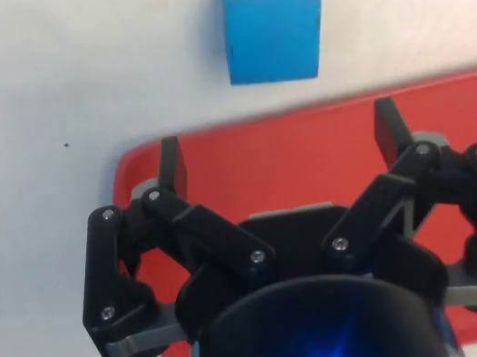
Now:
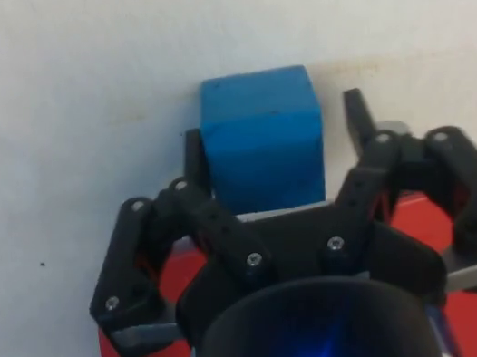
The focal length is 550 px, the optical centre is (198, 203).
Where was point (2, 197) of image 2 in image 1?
[39, 77]
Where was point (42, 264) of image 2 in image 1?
[65, 145]
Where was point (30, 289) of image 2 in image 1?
[52, 170]
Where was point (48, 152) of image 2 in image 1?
[85, 36]
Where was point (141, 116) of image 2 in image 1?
[167, 8]
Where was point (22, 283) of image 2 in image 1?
[46, 163]
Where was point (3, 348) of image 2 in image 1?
[20, 228]
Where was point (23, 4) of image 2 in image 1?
out of view
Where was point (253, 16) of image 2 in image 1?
out of view
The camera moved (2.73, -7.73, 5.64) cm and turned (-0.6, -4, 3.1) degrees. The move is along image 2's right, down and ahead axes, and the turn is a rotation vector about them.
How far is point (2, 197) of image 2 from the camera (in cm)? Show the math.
Same point in image 1: (39, 77)
Lens distortion: small
With the camera's turn undone = (39, 77) rotated by (0.6, 4, -3.1) degrees = (73, 81)
Shift in y = 81 - 197 = -116 px
Pixels from centre = 81 - 203 = -122 px
Depth = (focal length × move down - pixels from centre × move ahead) / shift = (550 × (-7.73) - (-122) × 5.64) / (-116) = (-4251.5 - (-688.08)) / (-116) = -3563.42 / (-116) = 30.7 cm
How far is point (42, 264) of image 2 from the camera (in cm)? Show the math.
Same point in image 1: (65, 145)
Lens distortion: small
With the camera's turn undone = (65, 145) rotated by (0.6, 4, -3.1) degrees = (102, 146)
Shift in y = 146 - 264 = -118 px
Pixels from centre = 146 - 203 = -57 px
Depth = (focal length × move down - pixels from centre × move ahead) / shift = (550 × (-7.73) - (-57) × 5.64) / (-118) = (-4251.5 - (-321.48)) / (-118) = -3930.02 / (-118) = 33.3 cm
